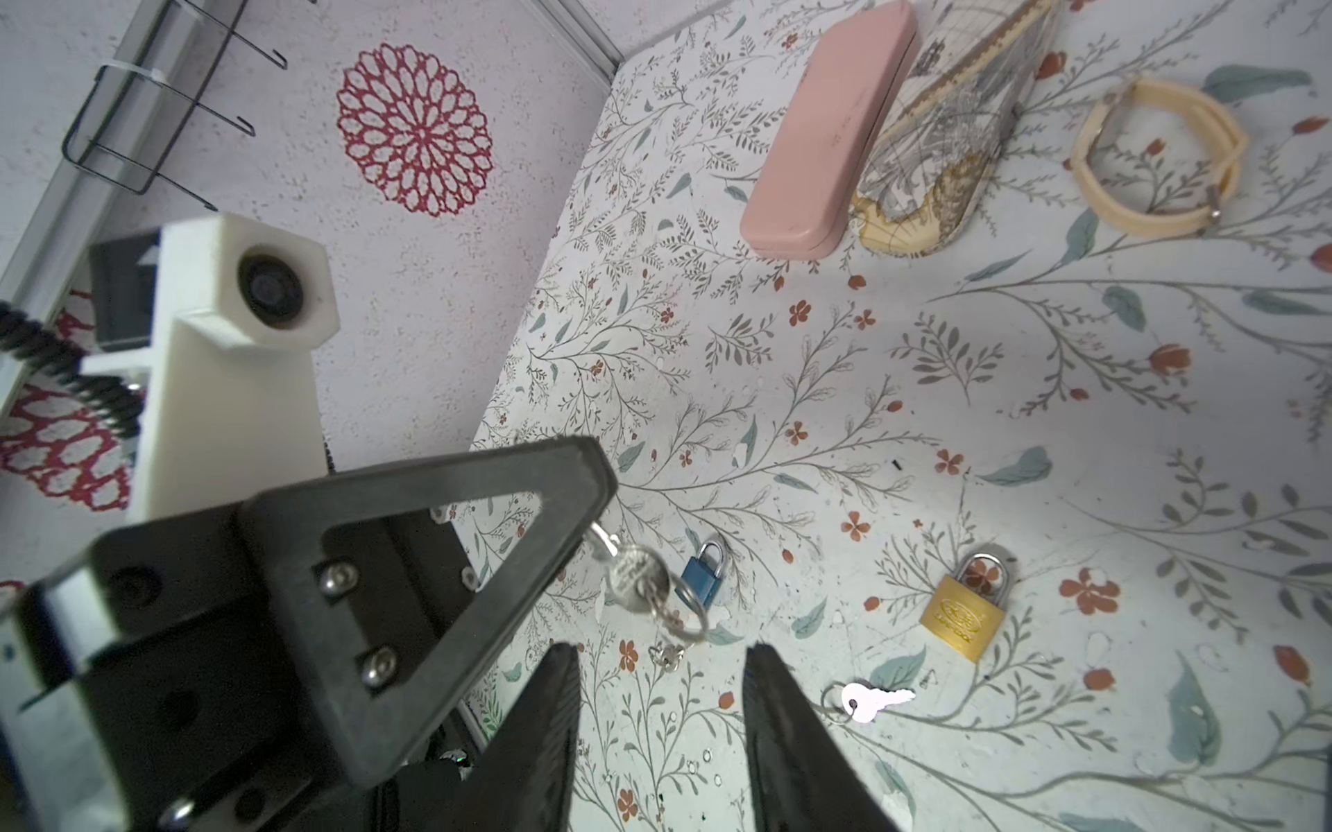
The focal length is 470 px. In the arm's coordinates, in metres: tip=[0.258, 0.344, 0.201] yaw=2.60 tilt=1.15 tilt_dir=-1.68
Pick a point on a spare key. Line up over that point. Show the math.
Spare key: pixel (876, 701)
Spot straight below the gripper: (930, 673)
Offset right in the image ≈ -0.026 m
Offset up in the image ≈ -0.011 m
Image right, in the arm's axes = (cos(yaw), sin(yaw)) = (cos(2.60), sin(2.60)) = (-0.857, 0.516)
Image up, in the arm's axes = (-sin(yaw), cos(yaw)) = (-0.516, -0.857)
Move = offset right · image right + offset up · image up = -0.026 · (-0.857, 0.516) + (-0.011) · (-0.516, -0.857) = (0.028, -0.004) m
Target = tip + move = (0.258, 0.344) + (0.028, -0.004) = (0.286, 0.340) m
Distance to move = √(0.028² + (-0.004)²) = 0.028 m
Lined up before moving (within 0.02 m)? 0.028 ≥ 0.02, so no
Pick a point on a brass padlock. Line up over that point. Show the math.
Brass padlock: pixel (963, 612)
Spot straight below the gripper: (930, 673)
Offset right in the image ≈ 0.023 m
Offset up in the image ≈ 0.021 m
Image right, in the arm's axes = (cos(yaw), sin(yaw)) = (cos(2.60), sin(2.60)) = (-0.857, 0.516)
Image up, in the arm's axes = (-sin(yaw), cos(yaw)) = (-0.516, -0.857)
Move = offset right · image right + offset up · image up = 0.023 · (-0.857, 0.516) + 0.021 · (-0.516, -0.857) = (-0.031, -0.006) m
Target = tip + move = (0.258, 0.344) + (-0.031, -0.006) = (0.227, 0.338) m
Distance to move = √((-0.031)² + (-0.006)²) = 0.032 m
Lined up before moving (within 0.02 m)? 0.032 ≥ 0.02, so no
